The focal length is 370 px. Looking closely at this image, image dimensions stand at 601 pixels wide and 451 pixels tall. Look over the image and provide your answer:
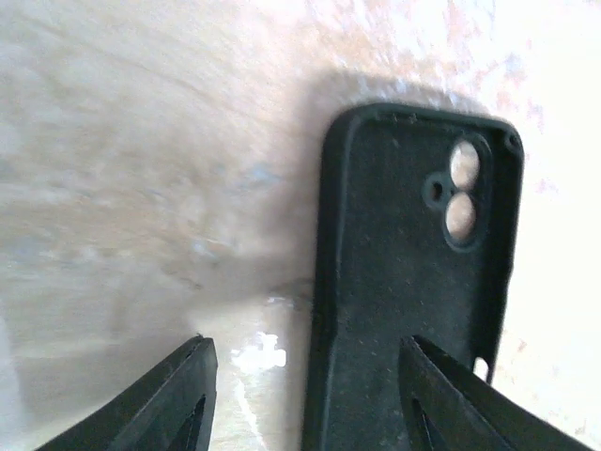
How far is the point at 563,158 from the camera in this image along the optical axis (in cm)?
15.6

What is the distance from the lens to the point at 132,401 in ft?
0.201

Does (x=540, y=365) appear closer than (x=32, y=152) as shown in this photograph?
No

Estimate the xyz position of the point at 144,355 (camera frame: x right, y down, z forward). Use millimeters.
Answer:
(-40, 33, 93)

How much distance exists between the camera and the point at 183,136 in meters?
0.088

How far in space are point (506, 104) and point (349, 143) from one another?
7.8cm

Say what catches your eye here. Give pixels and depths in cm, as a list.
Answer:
- black case (404,283): 12.2 cm

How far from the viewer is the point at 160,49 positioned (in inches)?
3.25

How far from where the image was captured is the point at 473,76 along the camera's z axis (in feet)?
0.410

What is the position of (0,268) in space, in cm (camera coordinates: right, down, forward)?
(-6.4, 0.9, 7.7)

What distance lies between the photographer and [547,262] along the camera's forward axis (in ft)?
0.537

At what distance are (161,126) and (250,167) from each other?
0.024m

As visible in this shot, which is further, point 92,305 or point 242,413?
point 242,413

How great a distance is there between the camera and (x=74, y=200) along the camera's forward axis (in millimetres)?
80

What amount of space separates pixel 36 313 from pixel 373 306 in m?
0.090

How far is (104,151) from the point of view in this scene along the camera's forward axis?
0.266 ft

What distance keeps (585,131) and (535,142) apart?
0.034 meters

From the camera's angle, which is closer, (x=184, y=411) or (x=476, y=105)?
(x=184, y=411)
